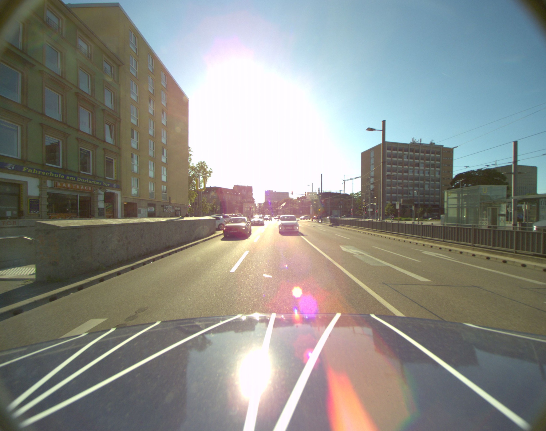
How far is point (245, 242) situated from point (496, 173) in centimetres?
10740

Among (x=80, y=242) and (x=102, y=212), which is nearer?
(x=80, y=242)

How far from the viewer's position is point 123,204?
20101 mm

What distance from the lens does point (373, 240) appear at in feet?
44.6

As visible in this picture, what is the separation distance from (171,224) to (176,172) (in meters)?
25.5

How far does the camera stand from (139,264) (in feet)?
20.8

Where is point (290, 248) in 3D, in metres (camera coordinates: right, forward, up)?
(0.83, 9.55, -1.55)

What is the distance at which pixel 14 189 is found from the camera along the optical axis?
1200cm

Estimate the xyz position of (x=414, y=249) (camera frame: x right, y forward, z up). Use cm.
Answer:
(749, 1023, -167)

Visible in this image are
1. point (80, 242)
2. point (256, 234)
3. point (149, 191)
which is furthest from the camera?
point (149, 191)

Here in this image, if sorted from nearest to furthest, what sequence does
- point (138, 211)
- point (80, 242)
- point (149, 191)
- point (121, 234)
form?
point (80, 242) < point (121, 234) < point (138, 211) < point (149, 191)

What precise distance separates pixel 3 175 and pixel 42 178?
67.0 inches

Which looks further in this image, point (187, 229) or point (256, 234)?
point (256, 234)

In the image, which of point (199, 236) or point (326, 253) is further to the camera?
point (199, 236)

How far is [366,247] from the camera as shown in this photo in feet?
34.0

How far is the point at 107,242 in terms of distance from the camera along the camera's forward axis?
5.50 metres

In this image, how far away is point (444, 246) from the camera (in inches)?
370

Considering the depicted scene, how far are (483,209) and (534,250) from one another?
672 inches

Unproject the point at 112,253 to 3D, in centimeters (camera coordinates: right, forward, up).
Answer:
(-479, 568, -105)

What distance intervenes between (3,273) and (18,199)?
452 inches

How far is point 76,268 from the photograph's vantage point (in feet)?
15.2

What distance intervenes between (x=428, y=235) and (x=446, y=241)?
3.72ft

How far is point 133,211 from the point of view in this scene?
22.4 meters
